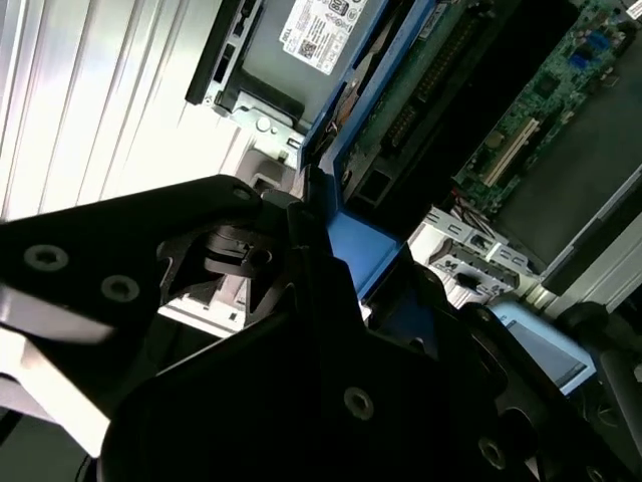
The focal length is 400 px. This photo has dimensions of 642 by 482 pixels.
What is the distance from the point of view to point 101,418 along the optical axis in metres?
0.061

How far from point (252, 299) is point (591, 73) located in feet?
1.571

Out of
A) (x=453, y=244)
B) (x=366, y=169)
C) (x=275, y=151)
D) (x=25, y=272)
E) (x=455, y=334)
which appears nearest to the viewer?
(x=25, y=272)

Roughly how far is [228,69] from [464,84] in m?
0.208

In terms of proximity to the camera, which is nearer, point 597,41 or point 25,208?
point 597,41

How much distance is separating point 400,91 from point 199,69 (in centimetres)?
19.0

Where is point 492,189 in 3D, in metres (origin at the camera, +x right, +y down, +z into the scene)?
(0.207, -0.060, 0.475)

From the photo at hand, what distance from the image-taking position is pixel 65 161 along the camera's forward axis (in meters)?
0.471

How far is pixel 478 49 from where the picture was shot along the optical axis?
0.348 feet

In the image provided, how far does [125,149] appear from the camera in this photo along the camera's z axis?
0.466 metres

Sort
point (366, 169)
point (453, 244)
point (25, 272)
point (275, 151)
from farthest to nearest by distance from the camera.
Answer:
1. point (275, 151)
2. point (453, 244)
3. point (366, 169)
4. point (25, 272)

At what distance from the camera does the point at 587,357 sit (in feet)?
1.867

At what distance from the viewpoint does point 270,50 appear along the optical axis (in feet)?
0.909

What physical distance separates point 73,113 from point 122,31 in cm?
11.1

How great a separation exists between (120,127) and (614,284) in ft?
2.268

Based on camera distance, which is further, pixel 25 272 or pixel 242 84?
pixel 242 84

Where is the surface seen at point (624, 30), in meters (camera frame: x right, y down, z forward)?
(0.311, -0.212, 0.401)

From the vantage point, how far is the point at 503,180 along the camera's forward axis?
0.466 metres

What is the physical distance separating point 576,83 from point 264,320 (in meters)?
0.483

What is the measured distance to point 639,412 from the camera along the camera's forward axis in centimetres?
49.7

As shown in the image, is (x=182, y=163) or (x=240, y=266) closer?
(x=240, y=266)

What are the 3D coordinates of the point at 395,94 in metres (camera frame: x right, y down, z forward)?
(0.026, -0.049, 0.134)

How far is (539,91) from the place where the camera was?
0.428 m
